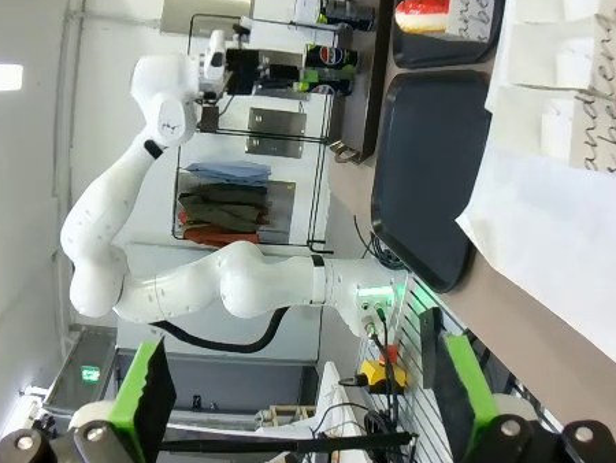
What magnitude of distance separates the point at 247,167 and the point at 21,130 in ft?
6.257

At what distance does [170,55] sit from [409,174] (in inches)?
19.72

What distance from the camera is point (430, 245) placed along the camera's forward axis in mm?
638

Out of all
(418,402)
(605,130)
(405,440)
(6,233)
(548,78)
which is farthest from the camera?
(6,233)

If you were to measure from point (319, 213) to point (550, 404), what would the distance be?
4.019 m

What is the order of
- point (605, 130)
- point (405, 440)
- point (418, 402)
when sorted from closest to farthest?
point (605, 130) → point (405, 440) → point (418, 402)

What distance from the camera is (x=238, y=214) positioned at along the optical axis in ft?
14.226

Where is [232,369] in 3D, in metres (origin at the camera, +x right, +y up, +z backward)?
(-0.769, -1.415, -4.909)

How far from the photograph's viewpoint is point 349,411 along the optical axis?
3.950 feet

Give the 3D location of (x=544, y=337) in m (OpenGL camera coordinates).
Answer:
(0.209, -0.095, -0.398)

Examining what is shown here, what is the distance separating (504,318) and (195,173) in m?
3.961

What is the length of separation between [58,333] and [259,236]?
2.124 m

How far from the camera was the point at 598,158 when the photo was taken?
0.298m

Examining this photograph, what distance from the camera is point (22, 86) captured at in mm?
3043

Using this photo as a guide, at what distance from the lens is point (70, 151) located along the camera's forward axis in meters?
4.047

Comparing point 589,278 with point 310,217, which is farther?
point 310,217

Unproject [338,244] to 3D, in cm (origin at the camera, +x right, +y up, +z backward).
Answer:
(25.7, -10.9, -412.0)

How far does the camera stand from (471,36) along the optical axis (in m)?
0.498

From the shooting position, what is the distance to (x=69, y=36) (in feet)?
11.863

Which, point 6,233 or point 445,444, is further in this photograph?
point 6,233

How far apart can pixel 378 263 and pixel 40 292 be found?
360.5 centimetres

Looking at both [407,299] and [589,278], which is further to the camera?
[407,299]

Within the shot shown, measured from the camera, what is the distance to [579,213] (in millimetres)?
343
